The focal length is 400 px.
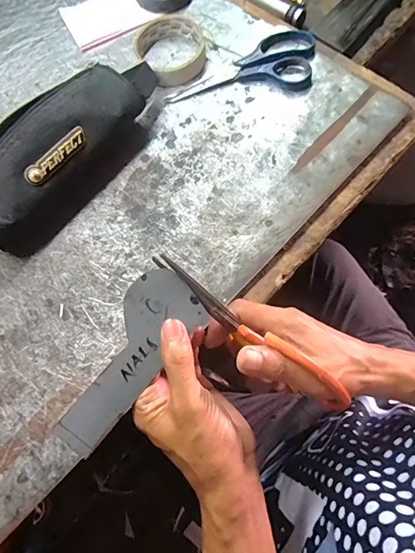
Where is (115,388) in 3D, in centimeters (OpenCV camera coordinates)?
(-6.6, 8.0, 28.7)

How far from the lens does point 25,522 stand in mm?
1055

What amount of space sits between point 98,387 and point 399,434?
0.26 meters

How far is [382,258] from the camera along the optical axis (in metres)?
1.31

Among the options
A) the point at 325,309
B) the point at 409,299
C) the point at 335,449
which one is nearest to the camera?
the point at 335,449

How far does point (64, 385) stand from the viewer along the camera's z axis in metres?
0.38

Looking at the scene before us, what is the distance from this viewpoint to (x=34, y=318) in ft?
1.33

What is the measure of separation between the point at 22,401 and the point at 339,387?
0.29m

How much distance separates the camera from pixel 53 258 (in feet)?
1.39

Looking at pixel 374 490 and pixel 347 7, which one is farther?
pixel 347 7

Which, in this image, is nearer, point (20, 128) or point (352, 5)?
point (20, 128)

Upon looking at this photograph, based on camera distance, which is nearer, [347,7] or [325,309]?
[347,7]

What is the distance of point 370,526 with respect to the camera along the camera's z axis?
263mm

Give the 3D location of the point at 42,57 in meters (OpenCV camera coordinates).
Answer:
(-0.208, -0.276, 0.507)

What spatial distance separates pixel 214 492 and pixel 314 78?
0.44 metres

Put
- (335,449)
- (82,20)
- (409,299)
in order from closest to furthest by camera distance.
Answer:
(335,449) → (82,20) → (409,299)

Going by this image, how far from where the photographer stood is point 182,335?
0.29 m

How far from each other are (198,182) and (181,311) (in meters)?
0.19

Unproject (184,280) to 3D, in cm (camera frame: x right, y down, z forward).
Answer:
(-1.7, 0.3, 30.1)

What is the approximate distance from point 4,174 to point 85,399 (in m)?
0.23

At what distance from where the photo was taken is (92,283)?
16.24 inches

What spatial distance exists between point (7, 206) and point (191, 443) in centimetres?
27.8

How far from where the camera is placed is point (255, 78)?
0.47 metres
